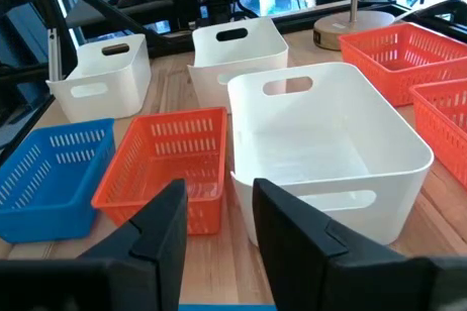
How far ahead along the tool axis is the white basket at (324, 139) from the TCP?
Options: 0.26 m | 0.13 m | 0.18 m
=> 0.26 m
Give the along-axis distance from the fingertip plane to the back orange basket at (462, 106).
Options: 0.38 m | 0.15 m | 0.24 m
=> 0.24 m
need to line the fingers up with the back orange basket at (462, 106), which way, left or right?
Options: right | left
=> right
The gripper must shift which way to line up with the white basket at (324, 139), left or right?
Options: right | left
=> right
